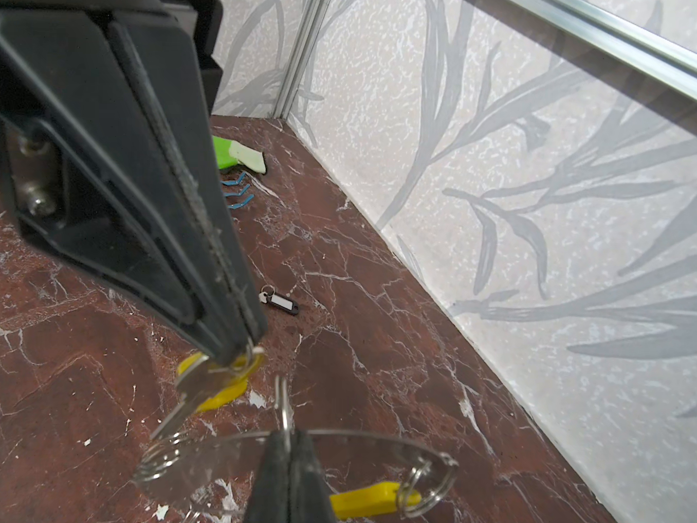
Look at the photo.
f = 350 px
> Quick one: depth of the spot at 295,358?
Around 42.3 centimetres
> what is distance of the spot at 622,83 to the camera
Around 47.4 centimetres
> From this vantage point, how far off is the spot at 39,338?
Around 28.9 centimetres
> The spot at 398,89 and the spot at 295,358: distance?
Around 49.8 centimetres
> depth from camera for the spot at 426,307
Around 61.2 centimetres
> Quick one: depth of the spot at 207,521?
Around 28.2 centimetres
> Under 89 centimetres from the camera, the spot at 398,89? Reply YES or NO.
YES
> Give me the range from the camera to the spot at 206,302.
Around 7.4 centimetres
